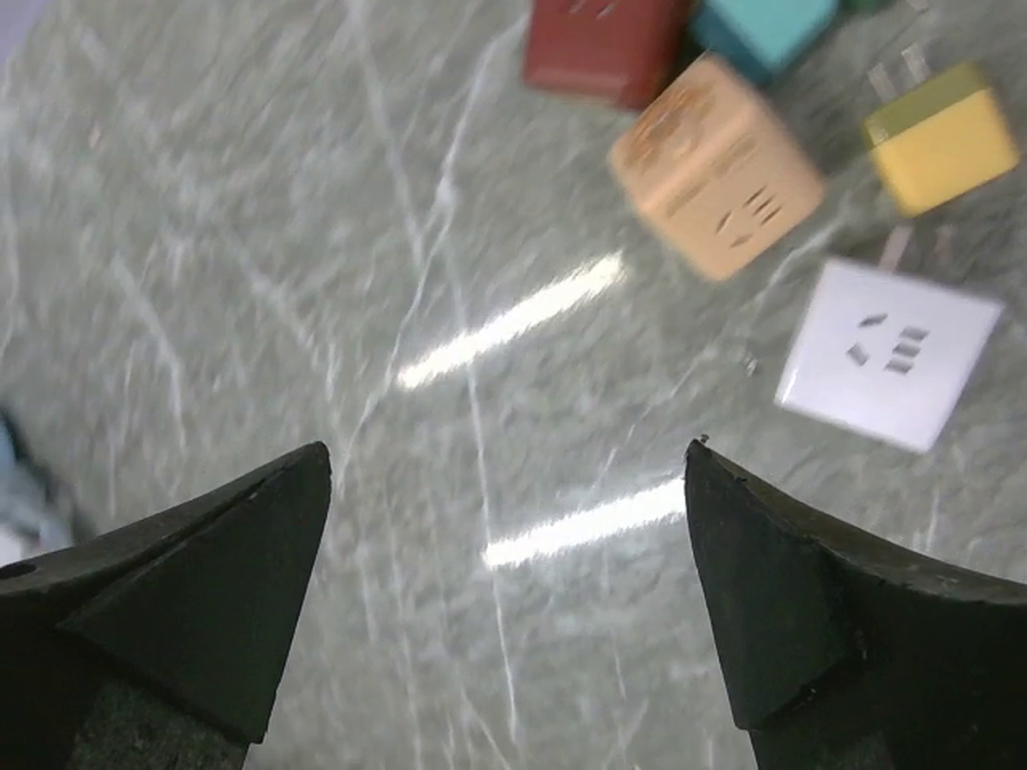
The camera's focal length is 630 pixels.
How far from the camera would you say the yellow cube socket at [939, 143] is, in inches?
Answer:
9.3
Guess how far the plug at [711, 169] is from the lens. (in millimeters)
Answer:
226
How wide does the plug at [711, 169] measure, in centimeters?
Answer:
7.4
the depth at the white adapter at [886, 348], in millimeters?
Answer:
229
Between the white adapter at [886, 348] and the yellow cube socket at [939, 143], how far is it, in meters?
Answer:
0.083
